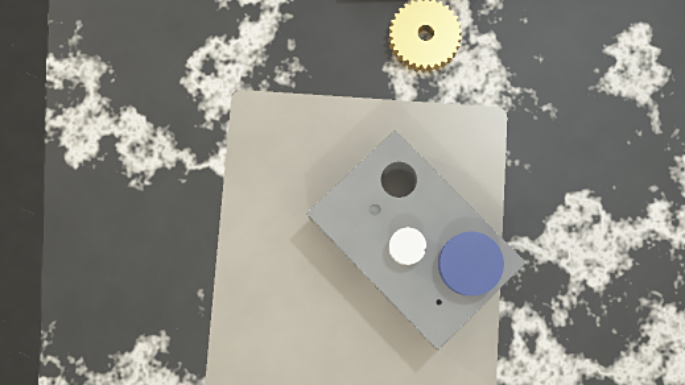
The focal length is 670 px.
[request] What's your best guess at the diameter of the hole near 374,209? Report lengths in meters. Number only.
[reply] 0.008
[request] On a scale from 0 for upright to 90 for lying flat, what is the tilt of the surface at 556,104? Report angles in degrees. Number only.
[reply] 90
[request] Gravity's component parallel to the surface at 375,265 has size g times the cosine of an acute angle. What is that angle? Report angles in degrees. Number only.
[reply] 90
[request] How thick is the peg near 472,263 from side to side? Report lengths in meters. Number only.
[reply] 0.043
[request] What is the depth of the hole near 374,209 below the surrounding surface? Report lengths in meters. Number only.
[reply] 0.003
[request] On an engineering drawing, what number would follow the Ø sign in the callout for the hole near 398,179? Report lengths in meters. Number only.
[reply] 0.025
